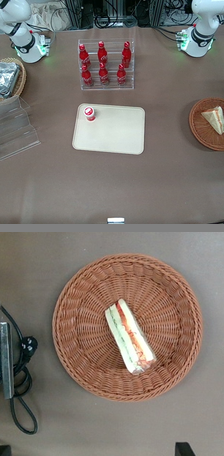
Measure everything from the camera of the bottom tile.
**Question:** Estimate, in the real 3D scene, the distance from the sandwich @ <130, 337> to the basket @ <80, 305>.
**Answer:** approx 124 mm

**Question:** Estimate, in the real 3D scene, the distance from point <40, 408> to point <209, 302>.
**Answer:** approx 440 mm

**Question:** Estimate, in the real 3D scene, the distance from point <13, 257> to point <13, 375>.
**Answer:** approx 247 mm

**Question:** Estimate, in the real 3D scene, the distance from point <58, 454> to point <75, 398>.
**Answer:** approx 145 mm

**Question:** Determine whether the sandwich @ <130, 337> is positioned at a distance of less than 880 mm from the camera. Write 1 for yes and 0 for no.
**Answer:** 1

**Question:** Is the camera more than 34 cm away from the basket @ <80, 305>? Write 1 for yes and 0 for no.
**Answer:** 1

